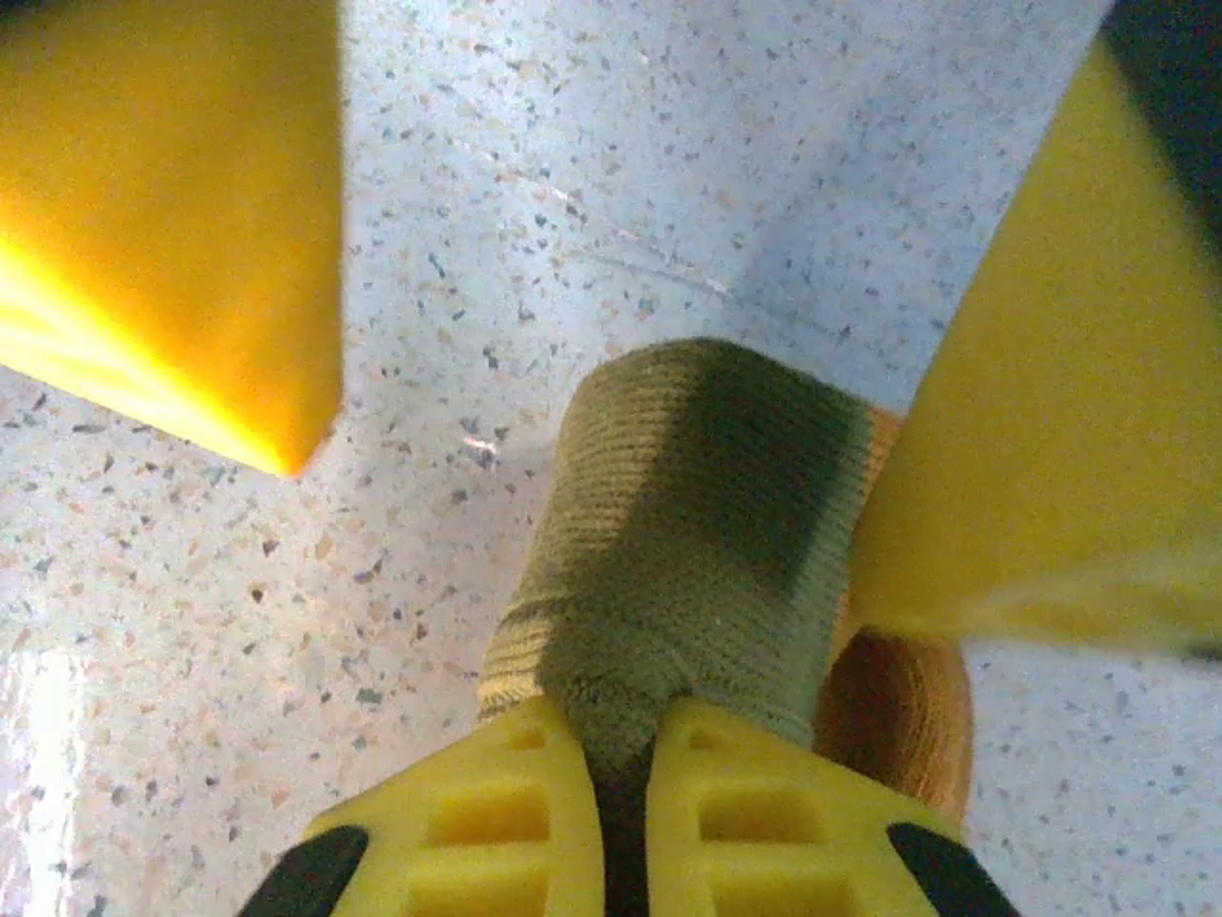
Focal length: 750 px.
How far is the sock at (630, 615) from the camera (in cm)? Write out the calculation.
Actual span ≈ 4.7 cm
Edges: (521, 579), (824, 679)
Apparent span = √((824 - 521)² + (679 - 579)²) = 319 px
Distance = focal length · actual span / apparent span = 750 · 4.7 / 319 = 11.1 cm
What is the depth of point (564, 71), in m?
0.188
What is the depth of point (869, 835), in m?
0.061
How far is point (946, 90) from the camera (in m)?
0.223
